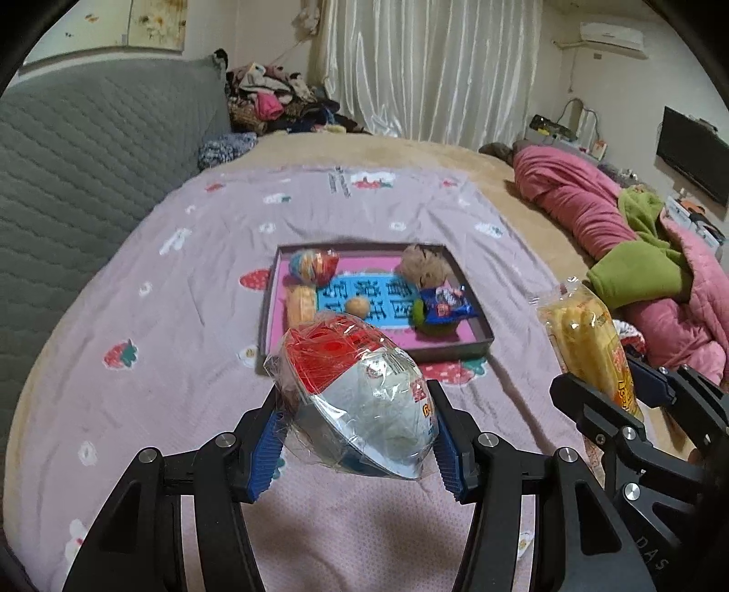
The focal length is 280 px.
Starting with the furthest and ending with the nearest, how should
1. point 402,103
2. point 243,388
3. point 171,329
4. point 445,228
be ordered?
1. point 402,103
2. point 445,228
3. point 171,329
4. point 243,388

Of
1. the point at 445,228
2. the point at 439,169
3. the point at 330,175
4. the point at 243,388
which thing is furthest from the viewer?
the point at 439,169

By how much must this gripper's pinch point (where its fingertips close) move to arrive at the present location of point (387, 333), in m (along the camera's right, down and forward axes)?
(0.038, -0.006, 0.256)

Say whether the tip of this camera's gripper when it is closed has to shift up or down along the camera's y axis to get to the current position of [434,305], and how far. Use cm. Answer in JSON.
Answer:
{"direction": "up", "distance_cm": 4.4}

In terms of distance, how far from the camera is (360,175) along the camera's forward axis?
2.642ft

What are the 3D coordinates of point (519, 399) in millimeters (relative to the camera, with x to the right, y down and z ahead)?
(201, 111, 304)

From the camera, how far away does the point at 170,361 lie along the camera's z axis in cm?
31.2

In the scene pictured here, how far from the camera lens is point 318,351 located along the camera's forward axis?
0.089 metres

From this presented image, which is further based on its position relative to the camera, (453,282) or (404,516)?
(453,282)

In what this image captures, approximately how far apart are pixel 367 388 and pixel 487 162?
1570 millimetres

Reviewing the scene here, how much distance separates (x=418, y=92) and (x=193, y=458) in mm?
2806

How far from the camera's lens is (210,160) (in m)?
0.951

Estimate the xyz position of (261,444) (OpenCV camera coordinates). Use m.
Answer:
(-0.031, 0.042, 0.079)

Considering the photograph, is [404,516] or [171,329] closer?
[404,516]

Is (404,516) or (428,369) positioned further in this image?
(428,369)

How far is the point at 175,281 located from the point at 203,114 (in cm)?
109.1

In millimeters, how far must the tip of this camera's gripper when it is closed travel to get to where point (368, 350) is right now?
46

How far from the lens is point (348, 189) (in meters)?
0.712

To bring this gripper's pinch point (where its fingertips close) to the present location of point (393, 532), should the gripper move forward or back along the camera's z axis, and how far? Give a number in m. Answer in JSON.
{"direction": "forward", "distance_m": 0.070}

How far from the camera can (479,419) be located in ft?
0.954

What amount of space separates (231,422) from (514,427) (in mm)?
329

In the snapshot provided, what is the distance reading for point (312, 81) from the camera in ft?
5.968

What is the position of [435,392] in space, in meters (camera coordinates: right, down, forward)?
(0.028, 0.030, 0.101)

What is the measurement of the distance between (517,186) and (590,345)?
3.421 ft

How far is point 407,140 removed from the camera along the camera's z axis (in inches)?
53.65

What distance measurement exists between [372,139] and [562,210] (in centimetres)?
103.0

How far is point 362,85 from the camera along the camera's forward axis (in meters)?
1.817
